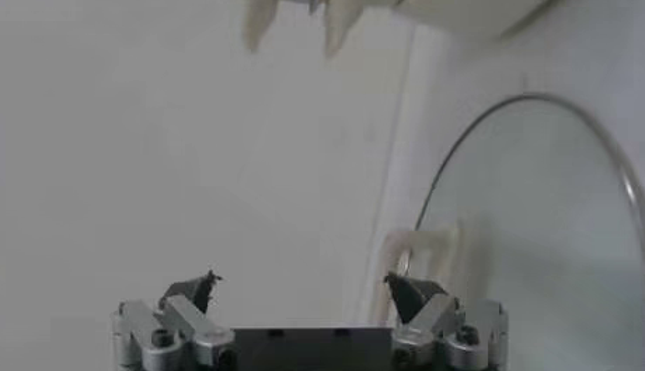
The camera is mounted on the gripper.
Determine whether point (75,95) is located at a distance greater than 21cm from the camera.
Yes
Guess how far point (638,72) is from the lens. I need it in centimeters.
22.3cm
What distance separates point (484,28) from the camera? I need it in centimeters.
33.0cm
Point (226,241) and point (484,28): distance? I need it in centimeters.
39.0cm
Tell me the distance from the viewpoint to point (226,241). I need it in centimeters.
58.3cm
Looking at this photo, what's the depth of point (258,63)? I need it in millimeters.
572mm
